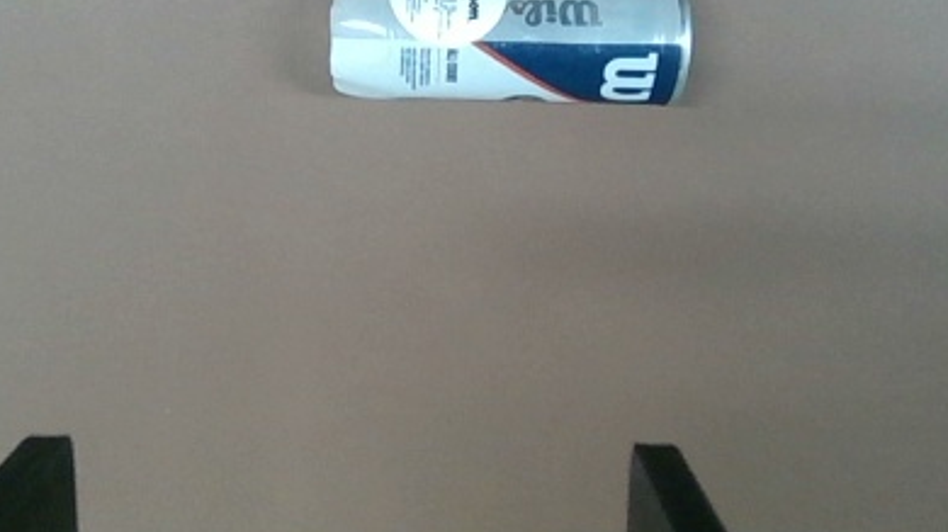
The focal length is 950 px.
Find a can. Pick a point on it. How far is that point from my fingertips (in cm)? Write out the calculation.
Where the fingertips would meet: at (354, 497), depth ≈ 16.4 cm
Can: at (509, 42), depth ≈ 55.1 cm
Forward = object depth - fingertip depth = 55.1 - 16.4 = 38.7 cm
Right of the fingertips ≈ 6.6 cm
Down from the fingertips ≈ -12.0 cm
Distance = sqrt(forward^2 + right^2 + down^2) = sqrt(38.7^2 + 6.6^2 + (-12.0)^2) = 41.1 cm
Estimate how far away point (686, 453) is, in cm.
67.6
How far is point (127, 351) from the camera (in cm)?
66.6
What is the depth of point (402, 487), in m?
0.684
